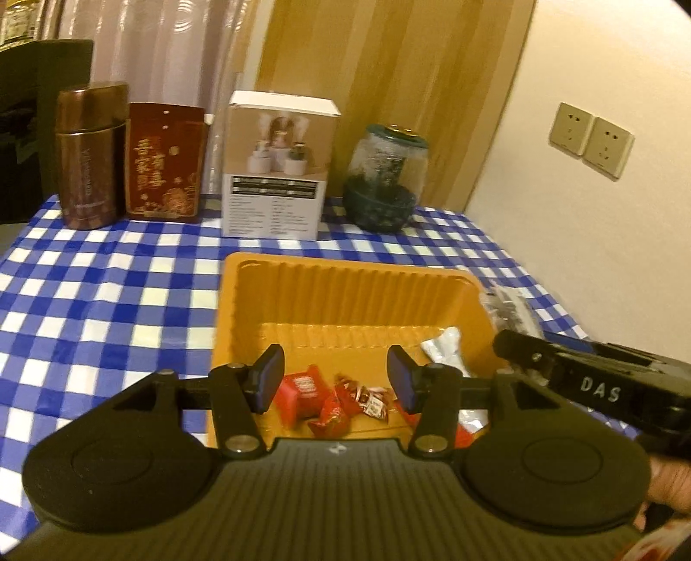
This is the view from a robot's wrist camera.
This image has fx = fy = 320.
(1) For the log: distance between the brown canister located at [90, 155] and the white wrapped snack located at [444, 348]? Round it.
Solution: 0.47m
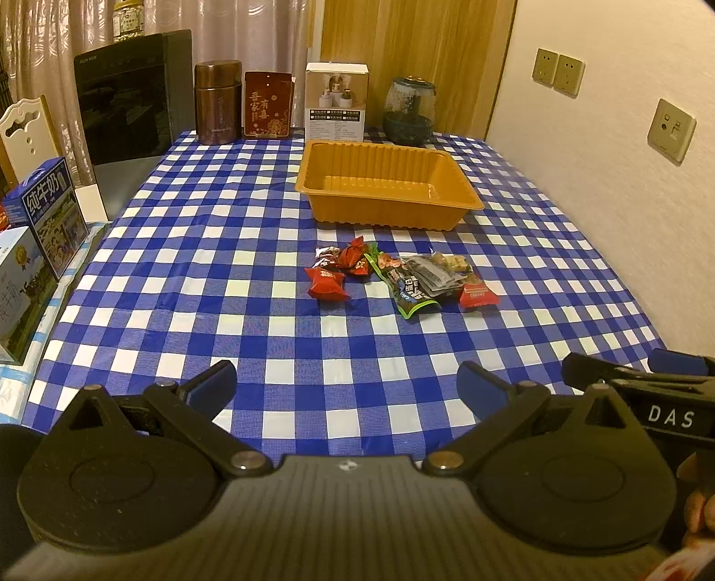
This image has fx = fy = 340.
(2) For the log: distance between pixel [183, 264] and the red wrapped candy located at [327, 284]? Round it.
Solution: 0.19m
